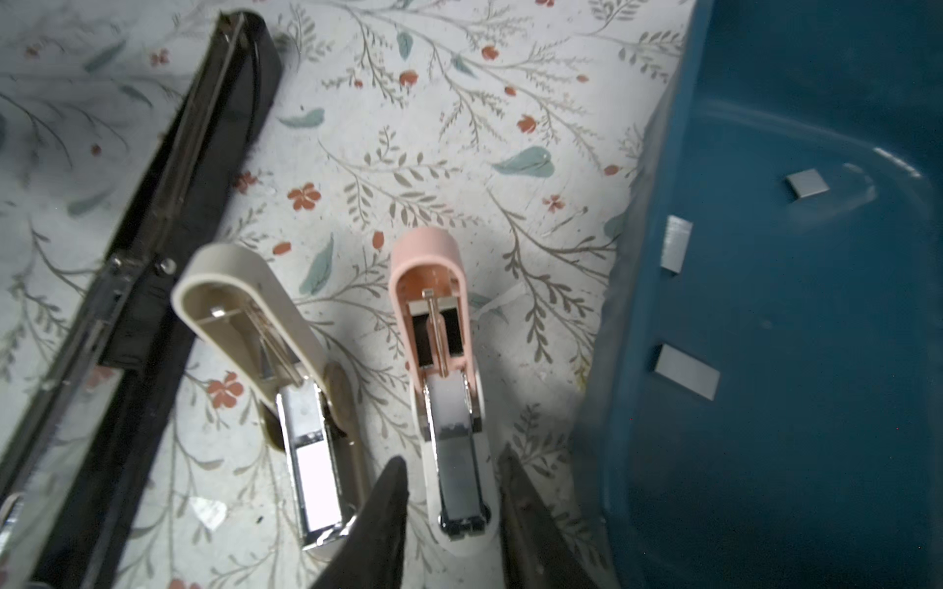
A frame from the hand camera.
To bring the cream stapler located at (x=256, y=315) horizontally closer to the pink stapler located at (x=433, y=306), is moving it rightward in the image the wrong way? no
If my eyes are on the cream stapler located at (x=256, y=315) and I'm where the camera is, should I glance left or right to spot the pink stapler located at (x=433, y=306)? right
